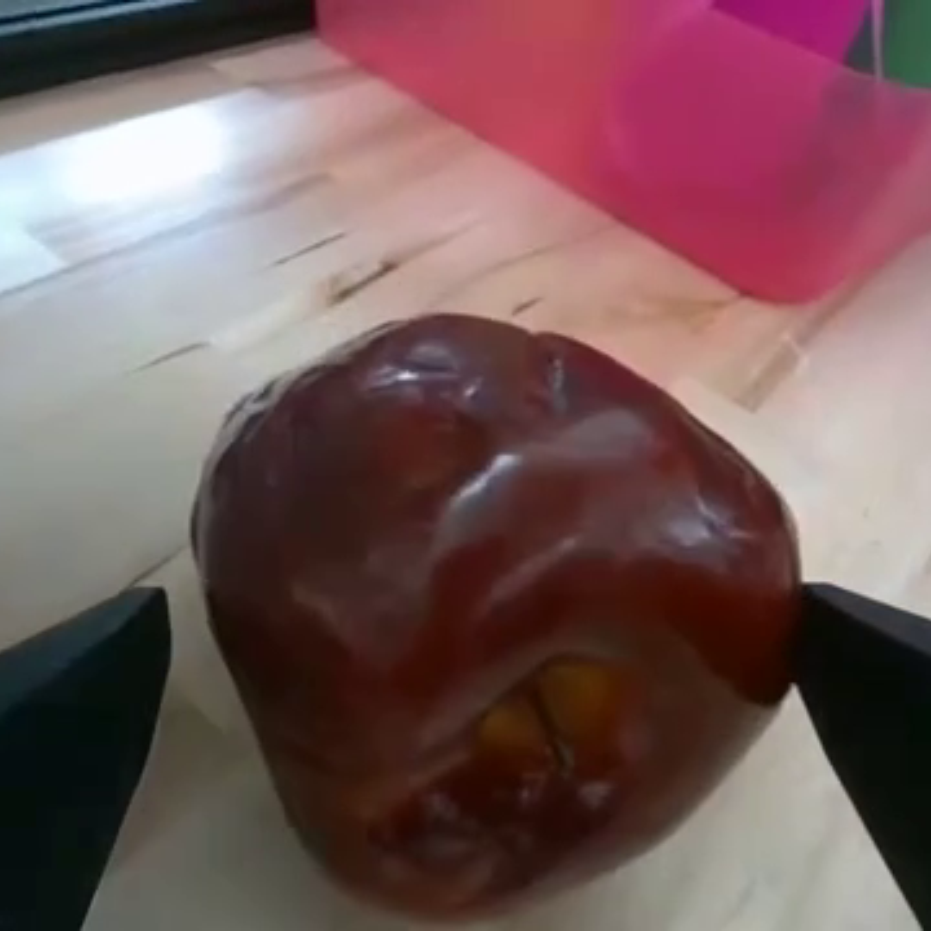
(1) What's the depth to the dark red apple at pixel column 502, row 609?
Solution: 8.2 centimeters.
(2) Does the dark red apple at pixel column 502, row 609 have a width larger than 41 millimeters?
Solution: Yes.
